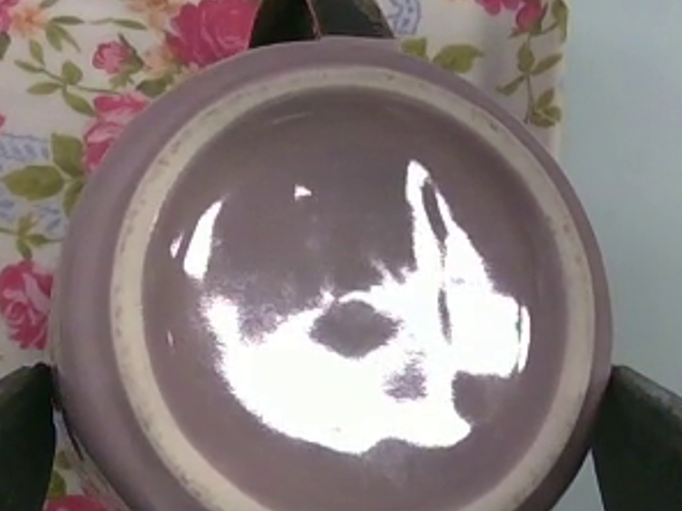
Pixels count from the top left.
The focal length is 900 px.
Along the viewing direction, how far away is the spot at pixel (180, 371)?
Answer: Approx. 117 mm.
Q: distance between the spot at pixel (127, 65) and the spot at pixel (351, 74)?
Answer: Approx. 99 mm.
Please report the distance between the lens and the spot at pixel (351, 74).
Answer: Approx. 131 mm.
distance from the spot at pixel (319, 47) to the spot at pixel (535, 263)?
Answer: Approx. 45 mm.
how far away is the spot at pixel (231, 436) from the camera in this shot
Answer: Approx. 117 mm.
For this image, is the spot at pixel (558, 150) less than 500 mm away from the camera? Reply YES or NO.
Answer: YES.
